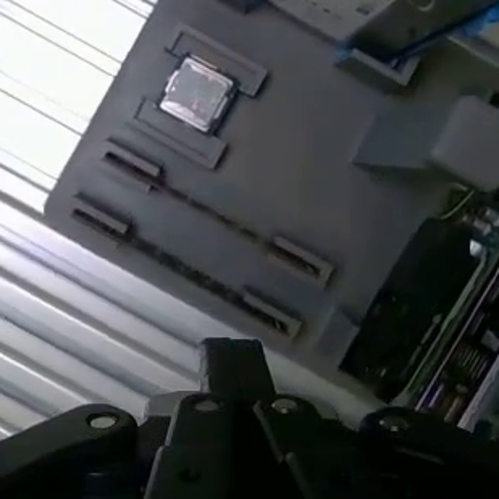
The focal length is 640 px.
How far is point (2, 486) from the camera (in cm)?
8.8
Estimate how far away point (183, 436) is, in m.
0.099
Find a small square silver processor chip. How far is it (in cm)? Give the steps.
Position in the image: (197, 91)
Opposite edges: (170, 79), (225, 110)
Span in the image = √((225 − 170)² + (110 − 79)²) = 63 px
Physical span ≈ 3.5 cm
Distance from the camera = focal length × physical span ÷ span in the image = 640 × 3.5 ÷ 63 = 35.6 cm
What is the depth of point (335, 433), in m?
0.102
